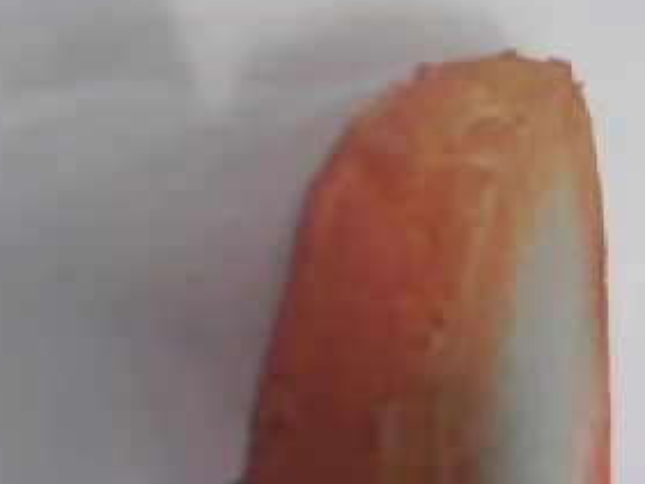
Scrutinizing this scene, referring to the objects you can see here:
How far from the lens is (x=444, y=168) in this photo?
0.092m

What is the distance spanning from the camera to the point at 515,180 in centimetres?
9.5

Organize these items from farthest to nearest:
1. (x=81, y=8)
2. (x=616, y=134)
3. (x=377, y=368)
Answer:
(x=616, y=134)
(x=81, y=8)
(x=377, y=368)

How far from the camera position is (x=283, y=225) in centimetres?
15.2

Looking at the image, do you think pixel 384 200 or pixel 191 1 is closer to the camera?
pixel 384 200

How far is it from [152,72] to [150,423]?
46mm

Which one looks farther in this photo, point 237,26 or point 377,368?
point 237,26

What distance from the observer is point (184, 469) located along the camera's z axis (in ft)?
0.514

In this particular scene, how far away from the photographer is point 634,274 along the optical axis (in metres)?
0.180

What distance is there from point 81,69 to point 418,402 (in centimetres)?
7.0

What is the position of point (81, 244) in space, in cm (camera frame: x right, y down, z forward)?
(-2.9, 0.0, 14.3)

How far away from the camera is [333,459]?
0.086m

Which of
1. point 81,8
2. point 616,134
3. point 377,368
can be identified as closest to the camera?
point 377,368

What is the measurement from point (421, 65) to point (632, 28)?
3.6 cm

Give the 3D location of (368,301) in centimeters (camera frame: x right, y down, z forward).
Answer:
(0.4, 0.5, 8.7)

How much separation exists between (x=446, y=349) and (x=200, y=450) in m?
0.078

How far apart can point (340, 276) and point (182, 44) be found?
61 mm

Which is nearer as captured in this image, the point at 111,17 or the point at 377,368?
the point at 377,368

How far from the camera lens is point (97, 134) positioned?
0.459 ft

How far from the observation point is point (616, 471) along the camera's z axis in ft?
0.625

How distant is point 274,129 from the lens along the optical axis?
0.148 metres

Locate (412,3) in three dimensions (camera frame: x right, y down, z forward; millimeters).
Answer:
(12, -32, 151)
